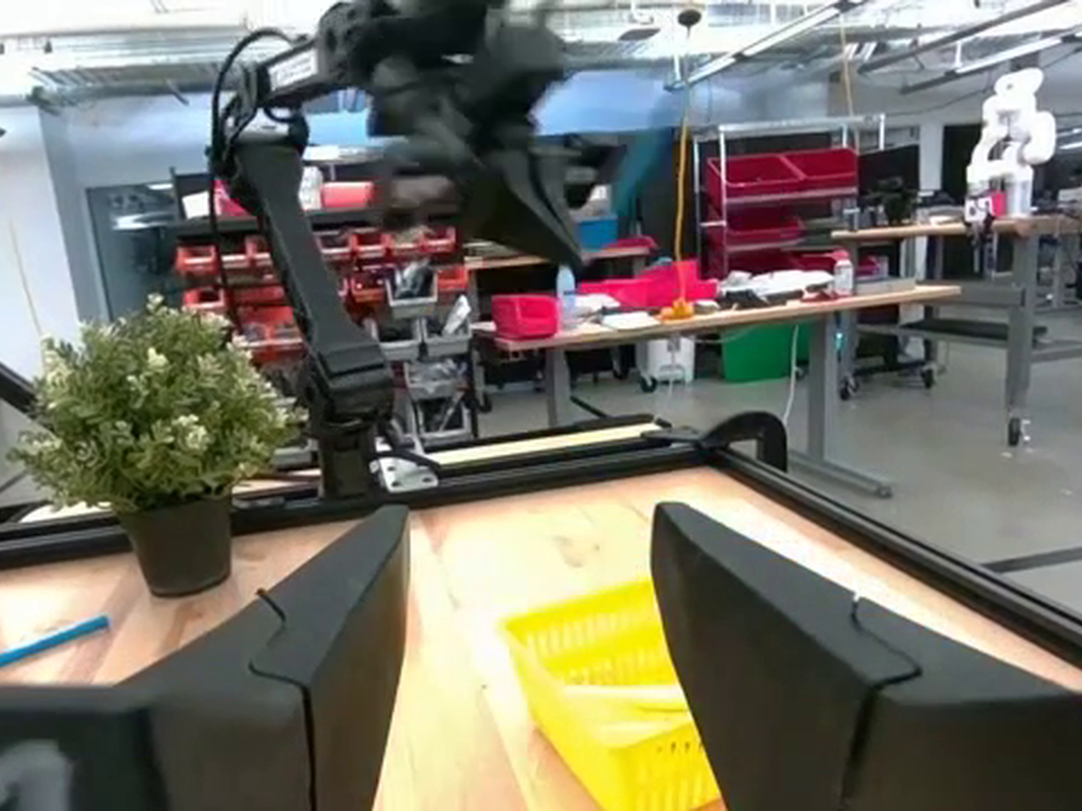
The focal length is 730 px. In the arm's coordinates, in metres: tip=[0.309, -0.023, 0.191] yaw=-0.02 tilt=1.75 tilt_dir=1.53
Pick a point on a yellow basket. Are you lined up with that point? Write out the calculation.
Yellow basket: at (587, 643)
Going straight down, the gripper lands: below the picture
Error right in the picture ≈ 0.041 m
Error up in the picture ≈ 0.252 m
Picture right, in the arm's axes = (cos(yaw), sin(yaw)) = (cos(-0.02), sin(-0.02)) = (1.000, -0.020)
Picture up, in the arm's axes = (-sin(yaw), cos(yaw)) = (0.020, 1.000)
Move = error right × picture right + error up × picture up = 0.041 × (1.000, -0.020) + 0.252 × (0.020, 1.000) = (0.046, 0.251) m
New position = tip + move = (0.309, -0.023) + (0.046, 0.251) = (0.355, 0.228) m
Distance to move = √(0.046² + 0.251²) = 0.255 m
Lined up (within 0.02 m)? 0.255 ≥ 0.02, so no
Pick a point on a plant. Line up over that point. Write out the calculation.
Plant: at (163, 417)
Going straight down, the gripper lands: below the picture
Error right in the picture ≈ -0.222 m
Error up in the picture ≈ 0.390 m
Picture right, in the arm's axes = (cos(yaw), sin(yaw)) = (cos(-0.02), sin(-0.02)) = (1.000, -0.020)
Picture up, in the arm's axes = (-sin(yaw), cos(yaw)) = (0.020, 1.000)
Move = error right × picture right + error up × picture up = -0.222 × (1.000, -0.020) + 0.390 × (0.020, 1.000) = (-0.214, 0.394) m
New position = tip + move = (0.309, -0.023) + (-0.214, 0.394) = (0.095, 0.371) m
Distance to move = √((-0.214)² + 0.394²) = 0.448 m
Already lined up (within 0.02 m)? 0.448 ≥ 0.02, so no
